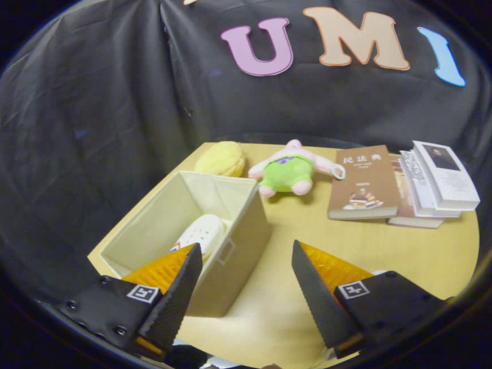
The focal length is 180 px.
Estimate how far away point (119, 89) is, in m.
0.61
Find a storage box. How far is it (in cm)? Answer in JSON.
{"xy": [193, 194], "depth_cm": 40.2}
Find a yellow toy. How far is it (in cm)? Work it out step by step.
Location: (220, 162)
Endpoints: (202, 155), (245, 160)
Size in pixels = √((245 - 202)² + (160 - 155)²) = 43 px
True size ≈ 13.6 cm
Distance from the camera = focal length × true size / size in pixels = 180 × 13.6 / 43 = 56.9 cm
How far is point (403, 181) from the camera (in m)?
0.36
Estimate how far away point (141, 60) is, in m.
0.64
